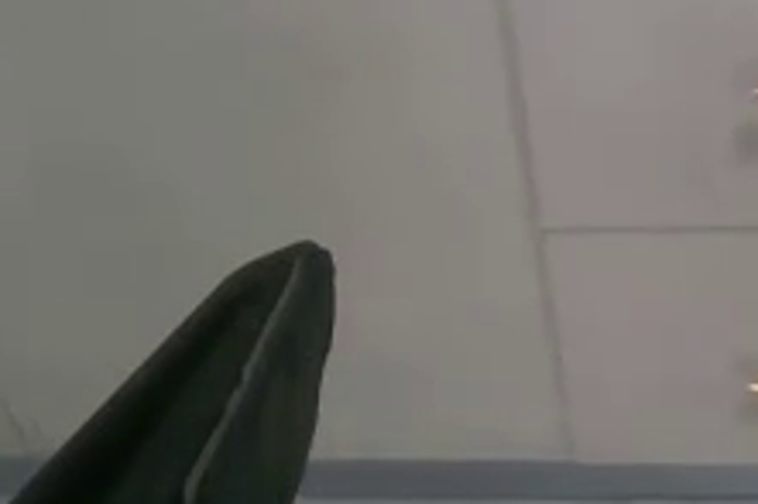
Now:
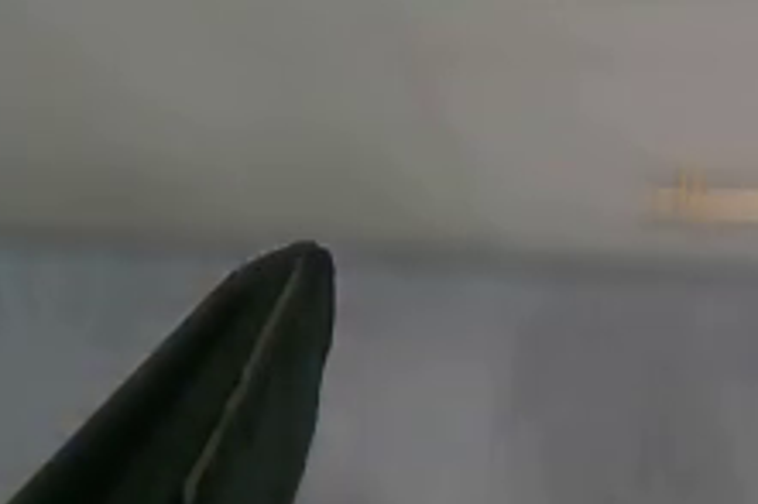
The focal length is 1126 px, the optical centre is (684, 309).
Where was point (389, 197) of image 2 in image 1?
[487, 403]
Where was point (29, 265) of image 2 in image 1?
out of view
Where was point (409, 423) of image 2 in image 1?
out of view
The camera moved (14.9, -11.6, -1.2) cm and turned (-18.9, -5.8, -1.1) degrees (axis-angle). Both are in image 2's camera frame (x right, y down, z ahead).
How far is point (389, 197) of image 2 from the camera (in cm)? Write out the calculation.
Same point in image 1: (487, 403)
Lens distortion: small
Without the rotation = (487, 403) rotated by (18.9, 5.8, 1.1) degrees = (602, 24)
Shift in x = 602 - 389 = 213 px
Pixels from centre = 602 - 684 = -82 px
Depth = (focal length * move right - pixels from centre * move ahead) / shift = (1126 * 14.9 - (-82) * (-1.2)) / 213 = (16777.4 - 98.4) / 213 = 16679 / 213 = 78.3 cm
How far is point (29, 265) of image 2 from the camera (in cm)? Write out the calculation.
Same point in image 1: out of view, so can't triangulate
Depth by eye ~ 92.6 cm
